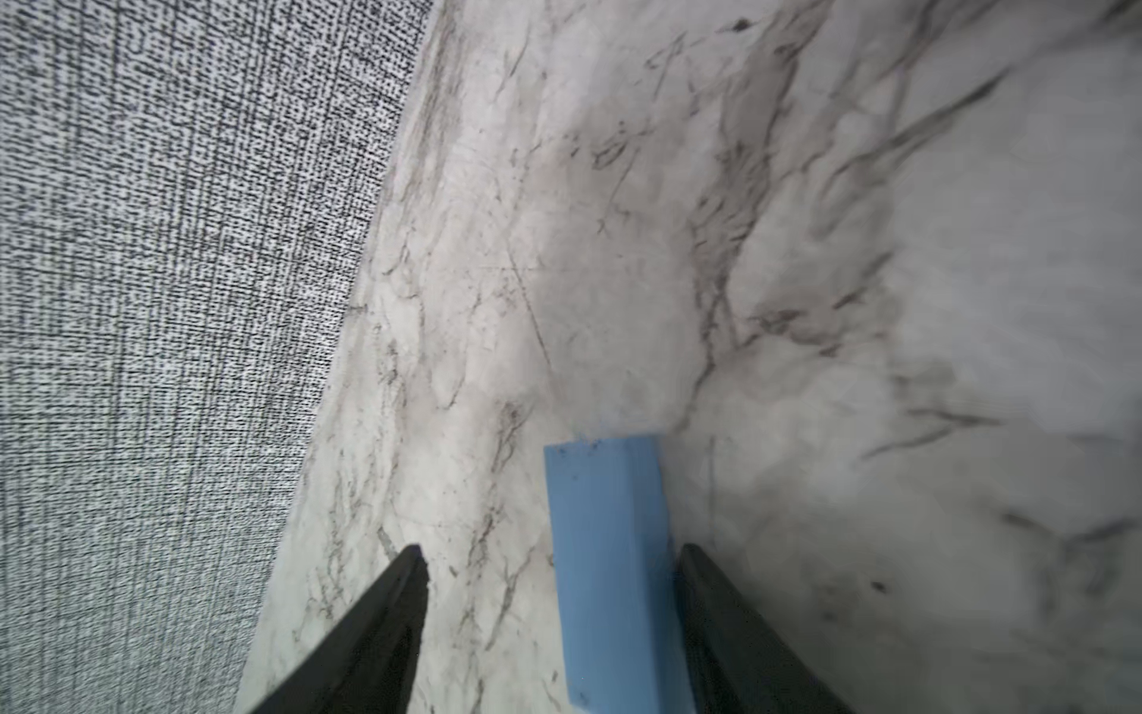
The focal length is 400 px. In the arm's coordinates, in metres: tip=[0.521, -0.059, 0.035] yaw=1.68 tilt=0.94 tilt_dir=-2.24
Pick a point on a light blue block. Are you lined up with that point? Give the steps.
Light blue block: pixel (620, 645)
Spot straight below the gripper: (613, 543)
Offset right in the picture ≈ 0.015 m
Offset up in the picture ≈ -0.012 m
Picture right, in the arm's axes = (cos(yaw), sin(yaw)) = (cos(1.68), sin(1.68)) = (-0.109, 0.994)
Picture up, in the arm's axes = (-sin(yaw), cos(yaw)) = (-0.994, -0.109)
Move = offset right · picture right + offset up · picture up = 0.015 · (-0.109, 0.994) + (-0.012) · (-0.994, -0.109) = (0.010, 0.016) m
New position = tip + move = (0.521, -0.059) + (0.010, 0.016) = (0.531, -0.043) m
Length of the move = √(0.010² + 0.016²) = 0.019 m
Lined up (within 0.02 m)? 0.019 < 0.02, so yes
